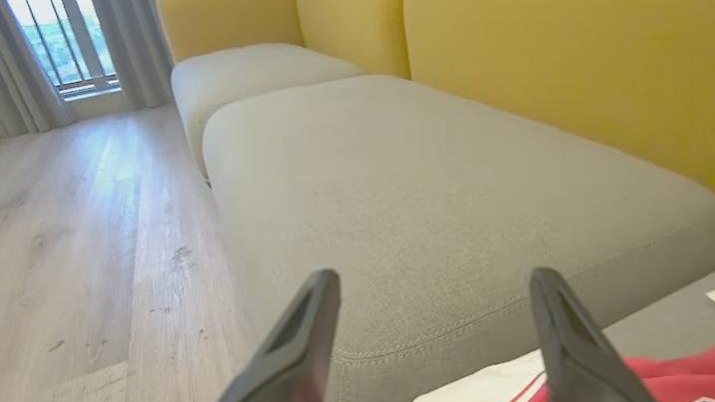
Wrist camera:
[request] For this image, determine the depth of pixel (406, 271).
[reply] Approx. 47.9 cm.
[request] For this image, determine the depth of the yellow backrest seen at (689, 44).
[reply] Approx. 59.9 cm.
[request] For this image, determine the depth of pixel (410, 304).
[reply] Approx. 44.4 cm.
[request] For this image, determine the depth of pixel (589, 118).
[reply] Approx. 79.8 cm.
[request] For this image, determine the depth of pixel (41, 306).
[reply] Approx. 125.7 cm.
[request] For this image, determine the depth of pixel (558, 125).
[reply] Approx. 88.0 cm.
